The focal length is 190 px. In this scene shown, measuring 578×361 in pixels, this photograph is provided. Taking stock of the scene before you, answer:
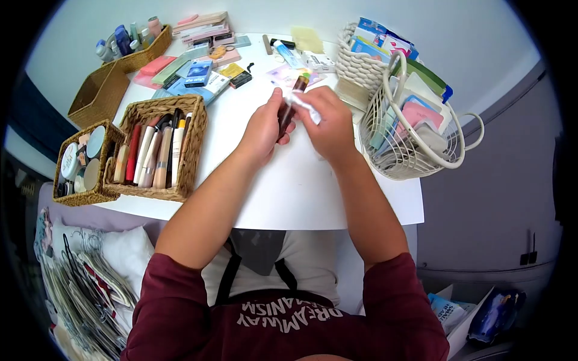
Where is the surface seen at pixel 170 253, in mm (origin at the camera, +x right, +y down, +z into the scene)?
(-168, 109, 216)

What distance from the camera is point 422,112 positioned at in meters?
0.275

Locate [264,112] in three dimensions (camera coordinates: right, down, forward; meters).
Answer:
(-0.029, -0.092, 0.242)

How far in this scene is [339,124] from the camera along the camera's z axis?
9.28 inches

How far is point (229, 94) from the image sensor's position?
1.256 feet

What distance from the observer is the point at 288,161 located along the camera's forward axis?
347mm

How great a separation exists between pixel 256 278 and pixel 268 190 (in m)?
0.267

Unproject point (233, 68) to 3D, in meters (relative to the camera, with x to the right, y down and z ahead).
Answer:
(-0.130, -0.277, 0.391)

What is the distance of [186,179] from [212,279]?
0.957 ft

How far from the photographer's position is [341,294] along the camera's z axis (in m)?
0.598

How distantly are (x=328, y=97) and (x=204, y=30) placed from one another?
43.2 cm

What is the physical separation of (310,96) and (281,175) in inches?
6.13

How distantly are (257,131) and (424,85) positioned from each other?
0.337m

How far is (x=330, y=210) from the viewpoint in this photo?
34.2 cm

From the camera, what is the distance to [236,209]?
27.5 centimetres

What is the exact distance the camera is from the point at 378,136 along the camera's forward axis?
323 mm

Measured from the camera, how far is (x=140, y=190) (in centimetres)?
23.1

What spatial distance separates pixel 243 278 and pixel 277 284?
9.2cm
